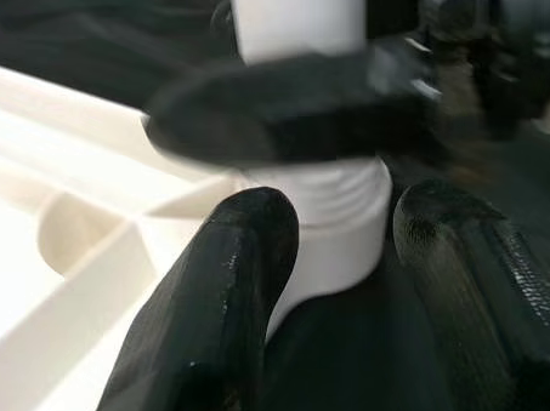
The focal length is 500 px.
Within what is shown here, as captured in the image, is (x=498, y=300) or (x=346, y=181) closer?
(x=498, y=300)

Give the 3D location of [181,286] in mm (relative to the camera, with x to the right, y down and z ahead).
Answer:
(-12, 11, 67)

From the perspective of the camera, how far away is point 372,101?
4.01 inches

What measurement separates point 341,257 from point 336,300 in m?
0.023

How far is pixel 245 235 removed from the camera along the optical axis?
7.5 centimetres

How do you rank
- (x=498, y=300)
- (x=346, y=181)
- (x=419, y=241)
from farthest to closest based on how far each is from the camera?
(x=346, y=181), (x=419, y=241), (x=498, y=300)

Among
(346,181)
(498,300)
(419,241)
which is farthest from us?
(346,181)

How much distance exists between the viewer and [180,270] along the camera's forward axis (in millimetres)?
70

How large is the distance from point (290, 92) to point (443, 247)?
0.164 ft

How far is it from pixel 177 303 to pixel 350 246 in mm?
123

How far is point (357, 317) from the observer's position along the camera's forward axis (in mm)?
193

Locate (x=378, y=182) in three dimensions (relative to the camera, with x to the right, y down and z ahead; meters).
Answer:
(0.037, -0.008, 0.173)

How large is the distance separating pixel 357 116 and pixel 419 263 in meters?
0.035

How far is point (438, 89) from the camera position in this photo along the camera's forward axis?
104mm

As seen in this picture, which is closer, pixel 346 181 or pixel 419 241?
pixel 419 241

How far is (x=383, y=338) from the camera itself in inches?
7.33

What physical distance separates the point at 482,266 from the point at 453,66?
2.36 inches

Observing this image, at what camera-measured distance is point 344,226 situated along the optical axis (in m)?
0.173

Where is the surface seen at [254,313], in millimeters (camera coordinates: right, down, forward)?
(-3, 14, 68)

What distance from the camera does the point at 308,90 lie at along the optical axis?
10.5 cm

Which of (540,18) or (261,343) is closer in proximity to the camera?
(261,343)

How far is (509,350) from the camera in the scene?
0.057 m
